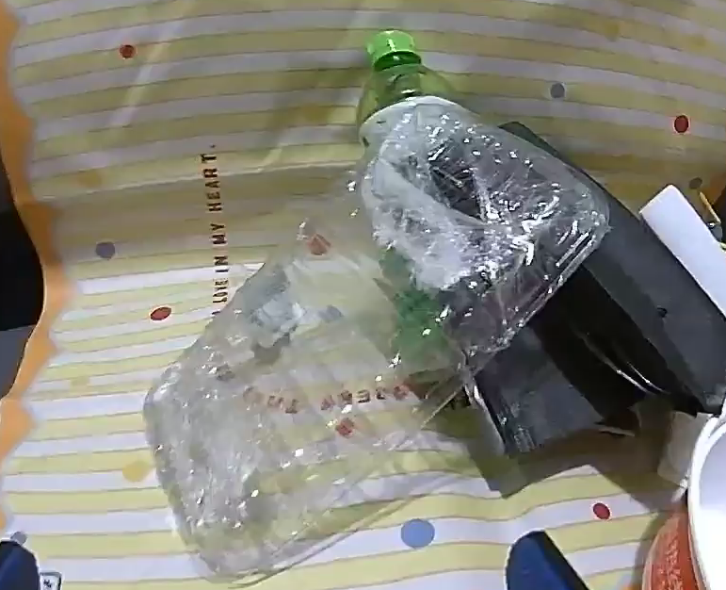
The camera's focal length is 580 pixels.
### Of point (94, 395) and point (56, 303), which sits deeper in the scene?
Point (56, 303).

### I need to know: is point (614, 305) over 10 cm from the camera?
Yes.

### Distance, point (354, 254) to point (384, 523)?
~12.1 cm.

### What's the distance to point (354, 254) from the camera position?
~26.0 cm.

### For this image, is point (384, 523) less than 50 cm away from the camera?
Yes.

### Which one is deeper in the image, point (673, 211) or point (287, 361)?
Point (673, 211).

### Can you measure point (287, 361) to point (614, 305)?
~14.2 cm.

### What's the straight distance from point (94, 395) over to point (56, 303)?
~12.2 cm.

